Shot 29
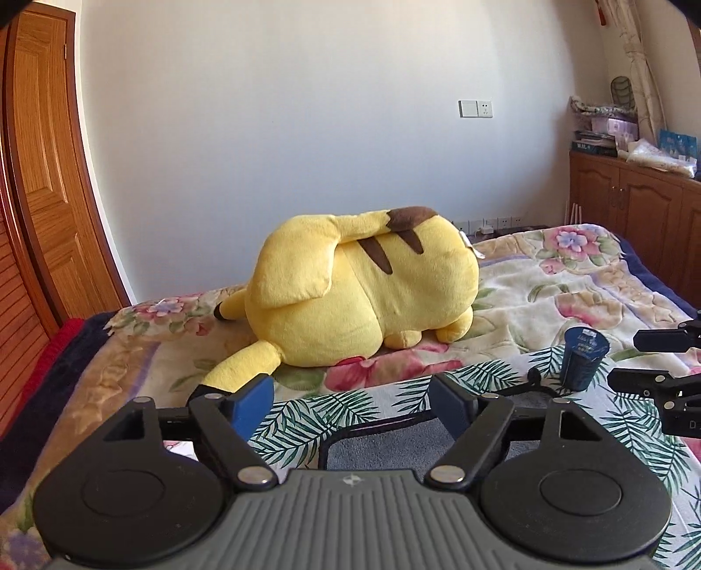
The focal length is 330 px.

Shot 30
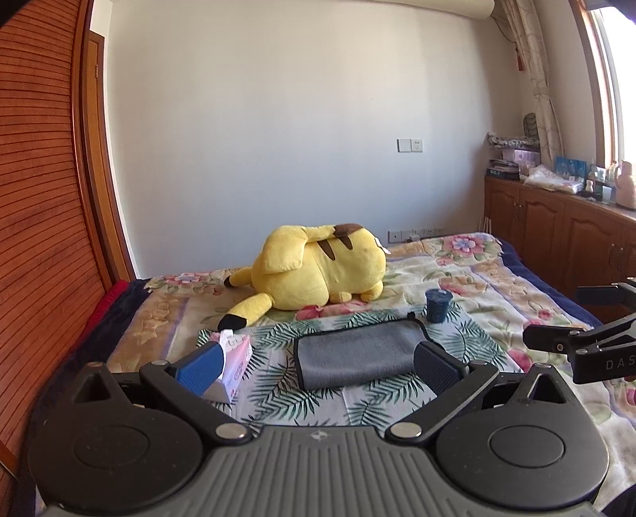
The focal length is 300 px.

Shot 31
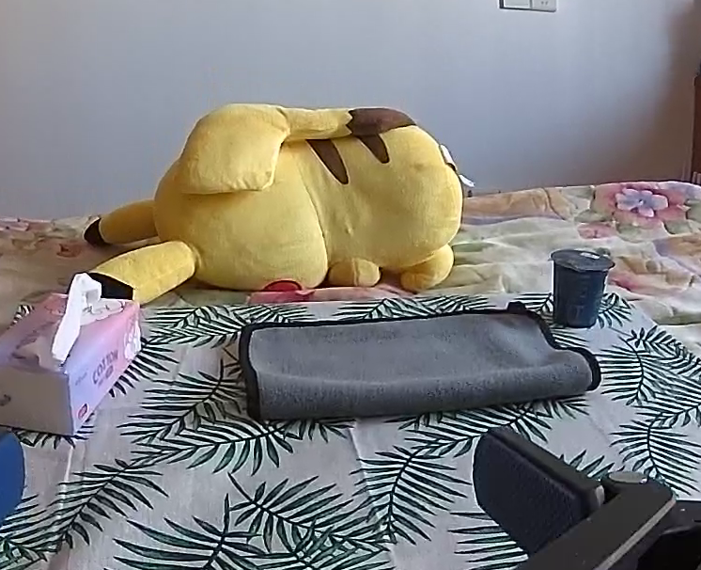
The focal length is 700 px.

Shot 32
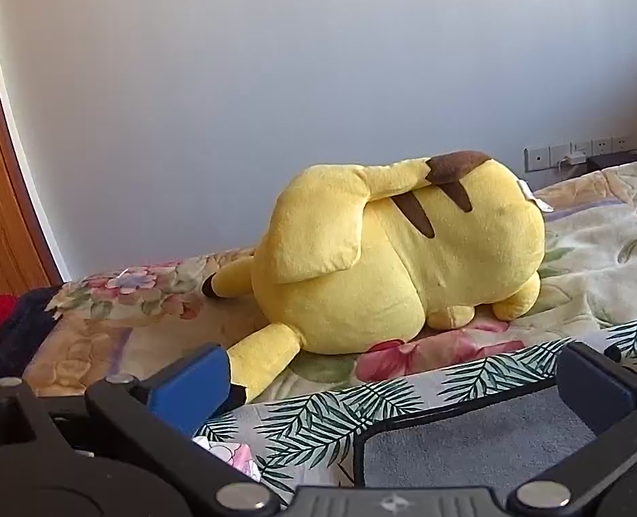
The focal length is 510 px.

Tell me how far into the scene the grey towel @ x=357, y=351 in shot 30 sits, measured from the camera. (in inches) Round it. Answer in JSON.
{"result_in": 23}
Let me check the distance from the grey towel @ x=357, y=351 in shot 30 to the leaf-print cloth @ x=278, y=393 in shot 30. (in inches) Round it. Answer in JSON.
{"result_in": 7}
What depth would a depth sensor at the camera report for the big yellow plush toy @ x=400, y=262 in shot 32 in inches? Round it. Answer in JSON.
{"result_in": 24}
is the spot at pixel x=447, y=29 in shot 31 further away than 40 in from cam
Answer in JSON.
{"result": true}
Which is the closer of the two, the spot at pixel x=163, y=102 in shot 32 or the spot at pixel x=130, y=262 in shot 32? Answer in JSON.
{"result": "spot at pixel x=163, y=102 in shot 32"}
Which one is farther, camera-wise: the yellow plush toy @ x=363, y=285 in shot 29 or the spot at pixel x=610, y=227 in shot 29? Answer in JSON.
{"result": "spot at pixel x=610, y=227 in shot 29"}
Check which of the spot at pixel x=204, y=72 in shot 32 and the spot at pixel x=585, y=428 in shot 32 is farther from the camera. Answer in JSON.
{"result": "spot at pixel x=204, y=72 in shot 32"}
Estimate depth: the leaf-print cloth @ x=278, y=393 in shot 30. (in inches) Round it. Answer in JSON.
{"result_in": 20}
